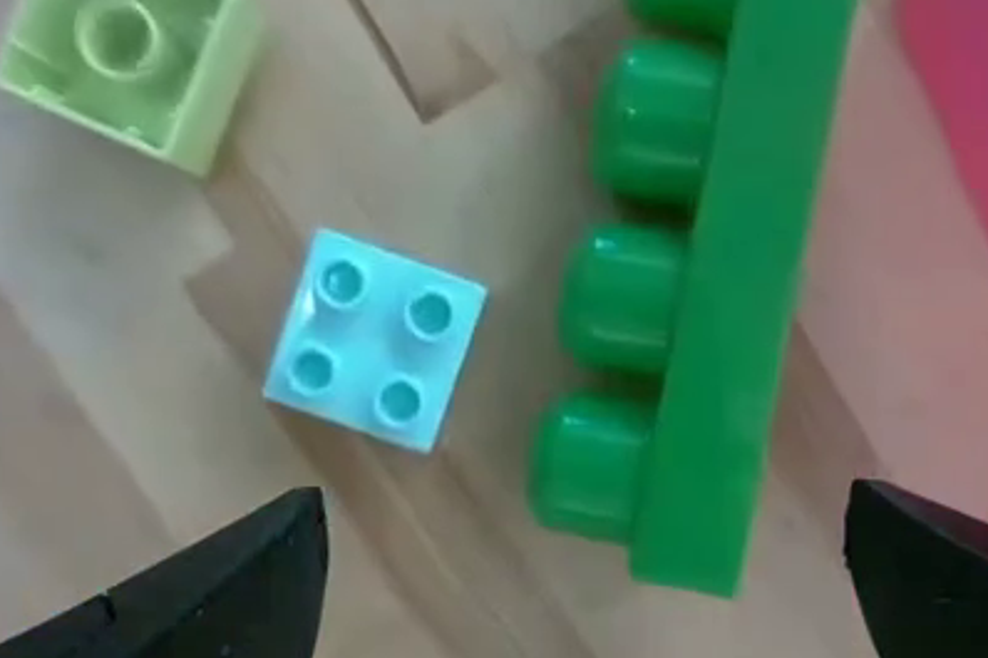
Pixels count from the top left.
Hey, how wide's the pale blue block at [373, 341]?
a. 3.2cm
b. 6.4cm
c. 12.8cm
d. 1.6cm
-> a
Camera distance of the green bar at [696, 249]?
a. 13.4cm
b. 27.3cm
-> a
Tell me how far into the scene the lime block at [125, 38] sits, measured from the camera.
a. 29.4cm
b. 13.5cm
-> b
